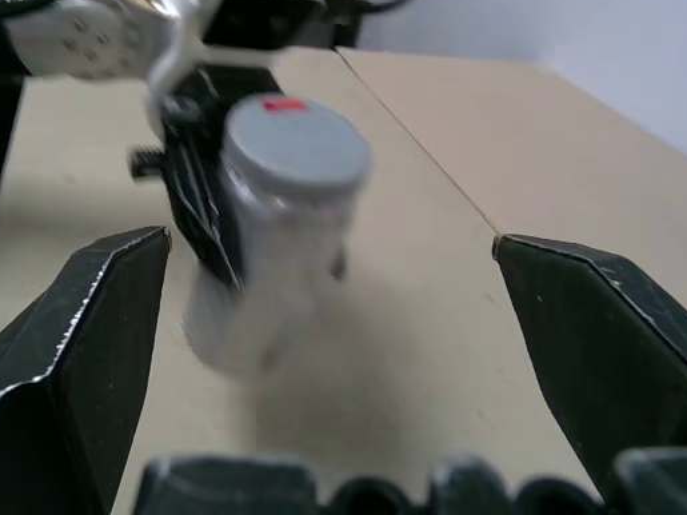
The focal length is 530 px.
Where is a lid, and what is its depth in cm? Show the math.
Location: (288, 144)
Opposite edges: (226, 133), (370, 164)
Size in the image = √((370 - 226)² + (164 - 133)²) = 147 px
Actual size ≈ 4.9 cm
Distance = focal length × actual size / size in the image = 530 × 4.9 / 147 = 17.7 cm
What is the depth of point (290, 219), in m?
0.165
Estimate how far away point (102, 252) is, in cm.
7.8
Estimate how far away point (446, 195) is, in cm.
47.7
